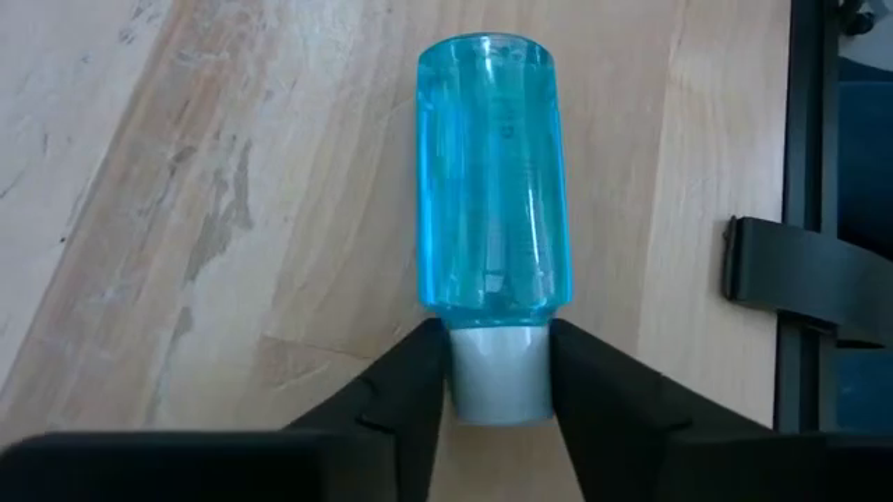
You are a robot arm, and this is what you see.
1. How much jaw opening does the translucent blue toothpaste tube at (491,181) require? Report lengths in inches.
1.3 in, roughly.
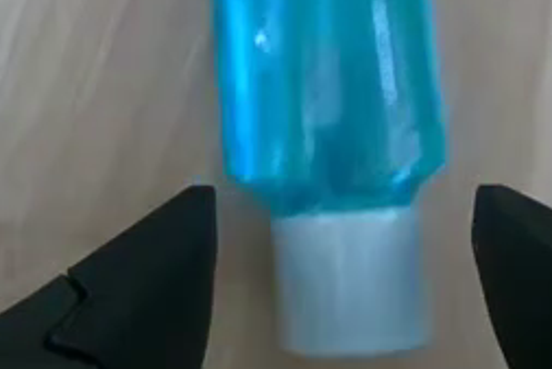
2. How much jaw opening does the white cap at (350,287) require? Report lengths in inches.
0.9 in, roughly.
